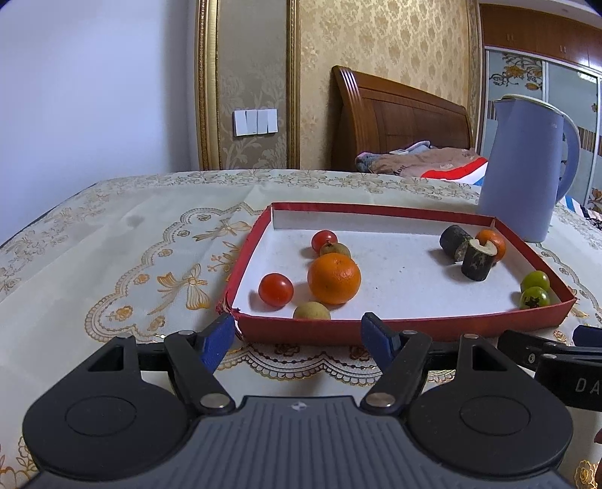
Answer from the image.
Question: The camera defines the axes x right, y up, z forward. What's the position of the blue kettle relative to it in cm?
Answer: (35.6, 10.1, 33.1)

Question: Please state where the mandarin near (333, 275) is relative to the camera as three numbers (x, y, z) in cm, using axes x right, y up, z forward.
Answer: (2.8, -2.0, 22.0)

